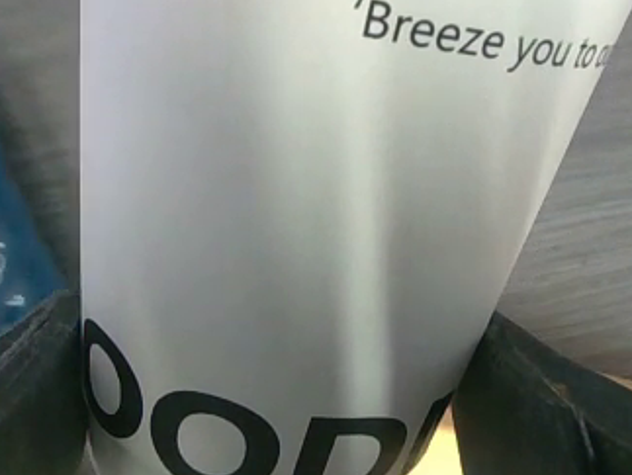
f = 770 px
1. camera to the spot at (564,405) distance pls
9.0cm.
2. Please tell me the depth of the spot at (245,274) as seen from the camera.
9.5cm.
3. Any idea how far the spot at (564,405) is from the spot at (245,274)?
4.1cm.
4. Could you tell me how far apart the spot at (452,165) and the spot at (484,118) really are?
0.6cm.
